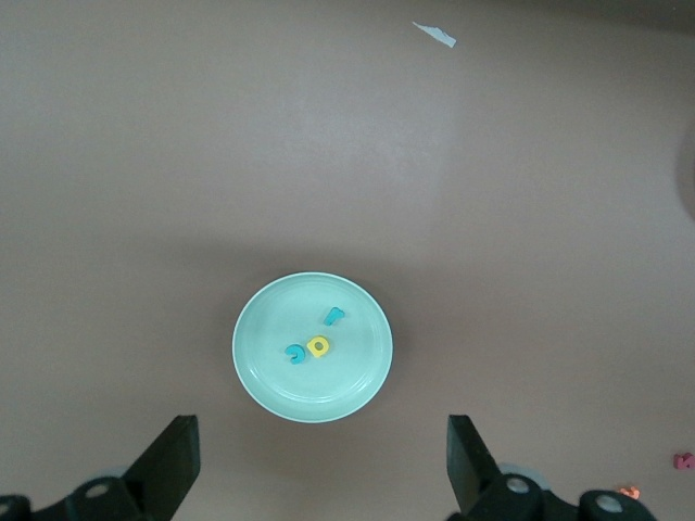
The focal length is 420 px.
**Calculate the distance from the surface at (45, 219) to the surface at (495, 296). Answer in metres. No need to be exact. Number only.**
0.57

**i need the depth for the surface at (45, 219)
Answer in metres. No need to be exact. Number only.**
0.51

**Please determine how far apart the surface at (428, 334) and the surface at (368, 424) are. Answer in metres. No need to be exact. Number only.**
0.15

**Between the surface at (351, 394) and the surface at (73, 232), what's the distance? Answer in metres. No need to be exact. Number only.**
0.40

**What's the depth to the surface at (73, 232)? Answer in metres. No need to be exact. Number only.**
0.51

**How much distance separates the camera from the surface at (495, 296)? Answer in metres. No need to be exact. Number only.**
0.55

